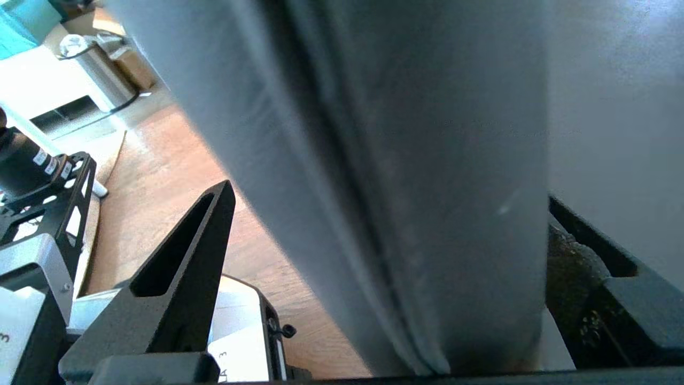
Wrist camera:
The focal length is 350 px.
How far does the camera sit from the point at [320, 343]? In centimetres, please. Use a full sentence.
The point at [320, 343] appears at a camera distance of 73 cm.
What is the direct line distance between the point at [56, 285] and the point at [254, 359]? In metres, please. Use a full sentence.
The straight-line distance between the point at [56, 285] and the point at [254, 359] is 0.29 m.
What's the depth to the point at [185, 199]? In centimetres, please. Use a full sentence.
The estimated depth of the point at [185, 199] from the camera is 120 cm.
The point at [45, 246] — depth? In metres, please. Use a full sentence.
The z-distance from the camera to the point at [45, 246] is 0.47 m.
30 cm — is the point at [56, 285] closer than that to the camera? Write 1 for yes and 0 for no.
0
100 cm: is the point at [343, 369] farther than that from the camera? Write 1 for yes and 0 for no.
0
